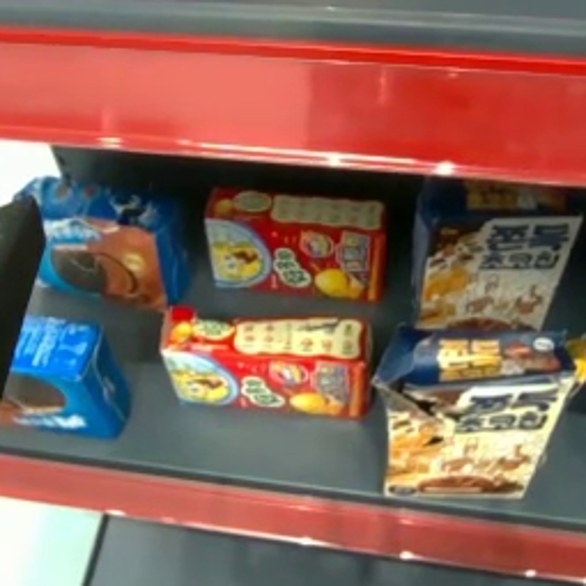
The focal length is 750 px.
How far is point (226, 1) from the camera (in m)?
0.238
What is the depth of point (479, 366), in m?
0.435
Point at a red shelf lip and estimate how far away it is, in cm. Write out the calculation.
Pixel: (276, 74)
Edges: (278, 160), (286, 45)
Size in pixels = √((286 − 278)² + (160 − 45)²) = 115 px
Actual size ≈ 3.8 cm
Distance from the camera = focal length × actual size / size in pixels = 750 × 3.8 / 115 = 24.8 cm
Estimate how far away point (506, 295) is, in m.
0.562
